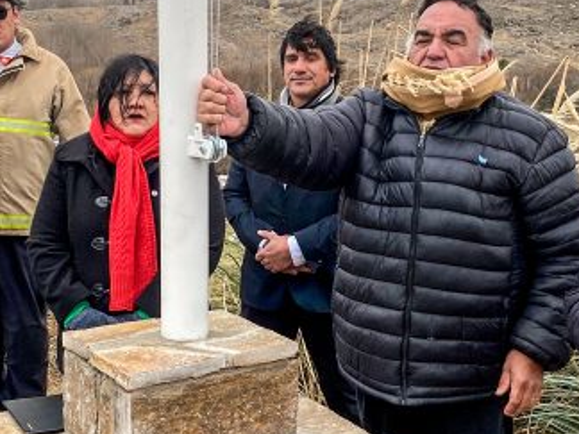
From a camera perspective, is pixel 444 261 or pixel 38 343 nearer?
pixel 444 261

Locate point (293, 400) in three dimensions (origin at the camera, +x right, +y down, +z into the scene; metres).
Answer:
(0.01, 0.44, 1.97)

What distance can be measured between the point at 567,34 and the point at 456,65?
61.0 feet

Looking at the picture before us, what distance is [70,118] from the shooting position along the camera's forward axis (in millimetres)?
3550

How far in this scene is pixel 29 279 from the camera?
342 cm

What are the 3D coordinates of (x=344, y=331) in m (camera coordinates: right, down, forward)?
(0.15, 0.31, 2.26)

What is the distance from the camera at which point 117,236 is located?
256 cm

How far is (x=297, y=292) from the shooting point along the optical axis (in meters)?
3.04

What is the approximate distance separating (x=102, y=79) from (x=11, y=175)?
98 centimetres

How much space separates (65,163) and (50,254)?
0.97ft

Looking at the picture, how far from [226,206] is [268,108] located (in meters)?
1.38

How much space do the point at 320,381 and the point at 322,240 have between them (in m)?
0.64

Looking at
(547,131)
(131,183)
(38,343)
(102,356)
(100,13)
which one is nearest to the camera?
(102,356)

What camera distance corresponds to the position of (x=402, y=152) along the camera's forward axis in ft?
7.03

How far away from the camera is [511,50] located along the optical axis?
16.7 meters

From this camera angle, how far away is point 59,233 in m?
2.68

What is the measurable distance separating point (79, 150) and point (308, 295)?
0.97 metres

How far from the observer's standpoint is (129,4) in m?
31.5

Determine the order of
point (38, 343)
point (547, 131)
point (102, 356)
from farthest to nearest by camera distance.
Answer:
point (38, 343) → point (547, 131) → point (102, 356)

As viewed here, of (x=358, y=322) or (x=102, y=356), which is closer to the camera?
(x=102, y=356)

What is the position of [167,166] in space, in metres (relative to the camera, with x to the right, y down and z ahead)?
(-0.27, -0.11, 1.81)

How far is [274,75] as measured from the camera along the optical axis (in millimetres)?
9201

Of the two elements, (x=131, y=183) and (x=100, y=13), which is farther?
(x=100, y=13)
